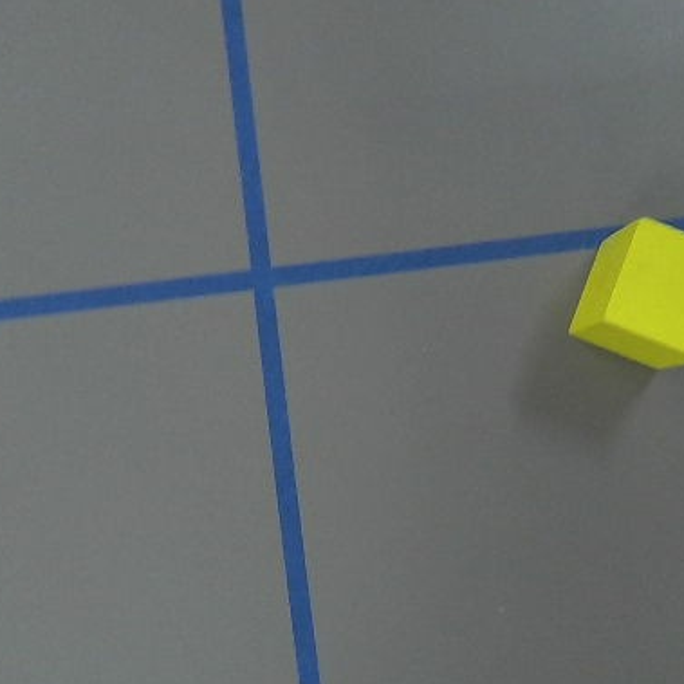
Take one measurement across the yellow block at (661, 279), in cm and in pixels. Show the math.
True size ≈ 6.0 cm
Edge pixels: (632, 357), (680, 231)
Size in pixels = √((680 - 632)² + (357 - 231)²) = 135 px
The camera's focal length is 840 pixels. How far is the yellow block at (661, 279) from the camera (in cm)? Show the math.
Distance from the camera = focal length × true size / size in pixels = 840 × 6.0 / 135 = 37.3 cm
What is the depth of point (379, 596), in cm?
40.9
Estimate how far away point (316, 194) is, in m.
0.423
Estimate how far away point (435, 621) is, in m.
0.409
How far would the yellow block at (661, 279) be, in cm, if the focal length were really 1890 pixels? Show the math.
Distance from the camera = focal length × true size / size in pixels = 1890 × 6.0 / 135 = 84.0 cm
